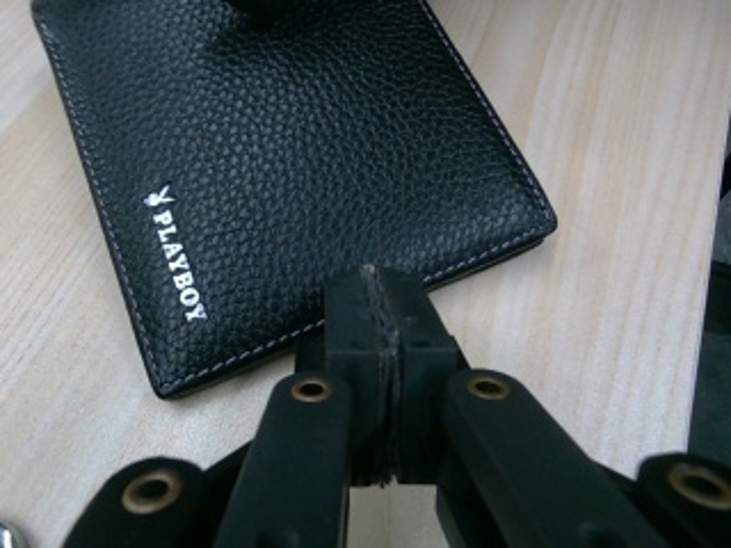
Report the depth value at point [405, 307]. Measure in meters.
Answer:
0.083 meters.
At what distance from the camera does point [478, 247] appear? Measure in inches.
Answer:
4.5 inches.
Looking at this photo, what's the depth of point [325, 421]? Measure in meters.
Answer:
0.061 meters.
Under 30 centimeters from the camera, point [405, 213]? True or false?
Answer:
True.
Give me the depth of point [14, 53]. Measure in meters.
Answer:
0.152 meters.
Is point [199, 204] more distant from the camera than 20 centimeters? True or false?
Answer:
False.
